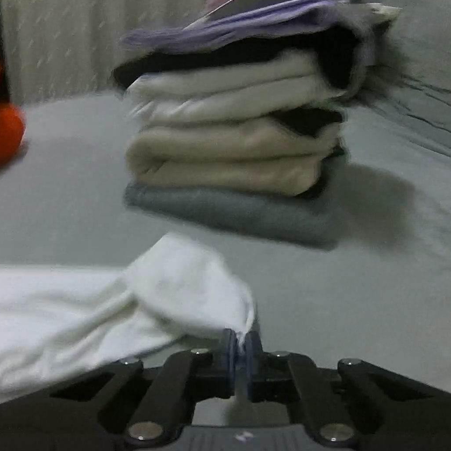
### Camera-to-beige garment near [257, 156] range?
254 millimeters

### Camera-to-white garment near [255, 100] range?
236 millimeters

### Can you estimate how wide the beige garment near [257, 156] actually is?
54 millimeters

### How far apart, point to point, are the white garment near [255, 100] and the beige garment near [257, 156]?
46 millimeters

